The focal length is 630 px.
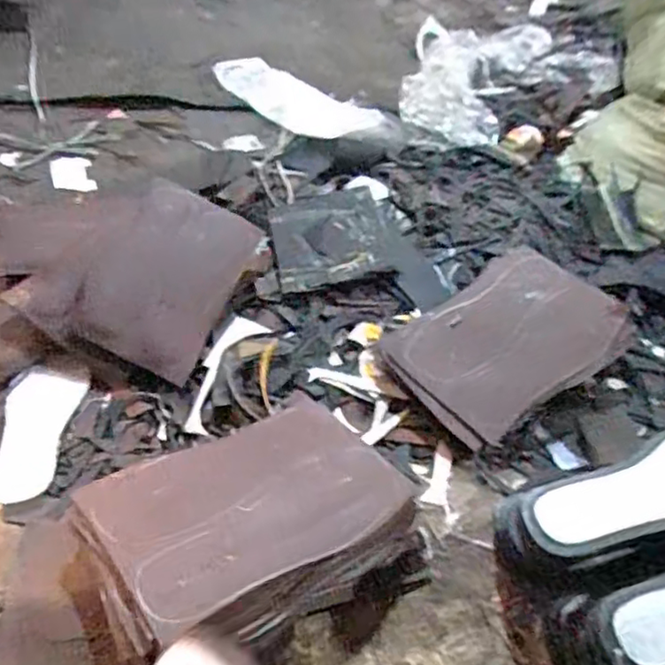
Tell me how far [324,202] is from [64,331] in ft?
1.411

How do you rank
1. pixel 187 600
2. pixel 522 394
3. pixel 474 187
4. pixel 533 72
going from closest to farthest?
1. pixel 187 600
2. pixel 522 394
3. pixel 474 187
4. pixel 533 72

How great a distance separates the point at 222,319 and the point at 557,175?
0.621m

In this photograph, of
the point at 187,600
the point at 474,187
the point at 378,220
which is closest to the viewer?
the point at 187,600

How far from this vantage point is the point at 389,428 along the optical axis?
0.754 meters

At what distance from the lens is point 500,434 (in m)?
0.722

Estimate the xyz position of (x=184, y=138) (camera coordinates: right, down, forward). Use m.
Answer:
(-0.268, -0.351, 1.149)

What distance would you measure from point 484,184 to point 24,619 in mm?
892

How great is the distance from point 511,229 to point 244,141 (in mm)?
513

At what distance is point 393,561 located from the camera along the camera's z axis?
58.4 cm

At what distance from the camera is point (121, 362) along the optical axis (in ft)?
2.534

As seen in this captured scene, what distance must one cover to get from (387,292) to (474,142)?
1.478 feet

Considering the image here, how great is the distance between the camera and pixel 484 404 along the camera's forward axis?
738 millimetres

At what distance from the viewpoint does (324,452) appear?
61.8 cm

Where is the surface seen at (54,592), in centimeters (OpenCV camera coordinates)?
(-24.6, 22.9, 54.6)

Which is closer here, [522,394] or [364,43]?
[522,394]

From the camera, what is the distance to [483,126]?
1193 millimetres

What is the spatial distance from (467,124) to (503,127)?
0.239 feet

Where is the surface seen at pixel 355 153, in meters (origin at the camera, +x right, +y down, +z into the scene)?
(0.038, -0.305, 1.084)

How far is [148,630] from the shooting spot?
464 mm

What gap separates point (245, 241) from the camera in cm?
90.6

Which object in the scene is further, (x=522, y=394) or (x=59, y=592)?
(x=522, y=394)
